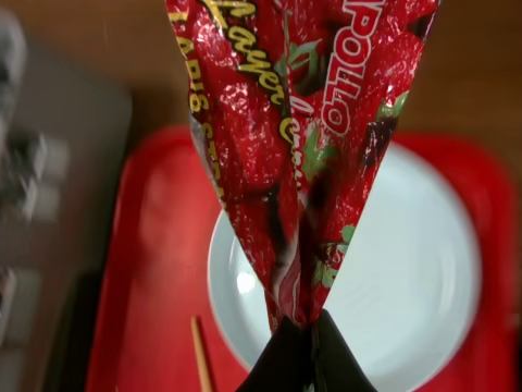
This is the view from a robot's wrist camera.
With respect to the red tray @ (x=153, y=298), the fingertips show up on the right side of the frame.
To reach the plate @ (x=402, y=299), the red tray @ (x=153, y=298) would have to move horizontally in the image, toward the right.
